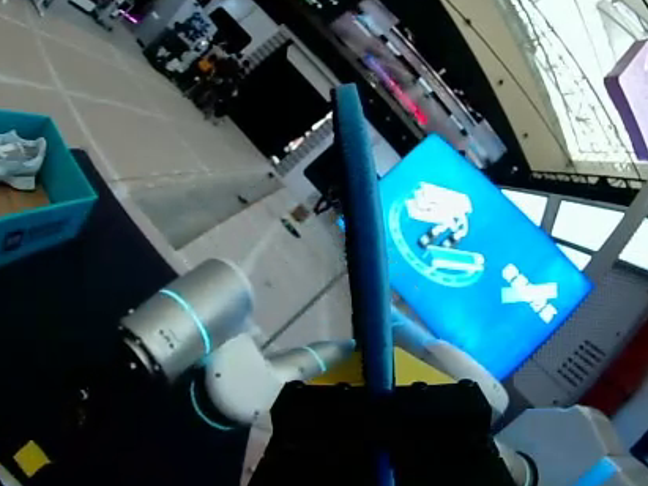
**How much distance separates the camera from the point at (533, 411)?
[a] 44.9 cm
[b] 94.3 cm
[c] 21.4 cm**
a

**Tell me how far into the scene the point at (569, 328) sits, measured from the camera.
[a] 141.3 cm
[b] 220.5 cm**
b

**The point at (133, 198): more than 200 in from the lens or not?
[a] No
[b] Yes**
a

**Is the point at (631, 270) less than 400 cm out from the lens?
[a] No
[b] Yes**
b

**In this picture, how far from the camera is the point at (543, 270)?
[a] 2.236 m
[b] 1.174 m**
b

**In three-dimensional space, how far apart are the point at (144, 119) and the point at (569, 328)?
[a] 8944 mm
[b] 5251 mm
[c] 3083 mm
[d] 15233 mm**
b

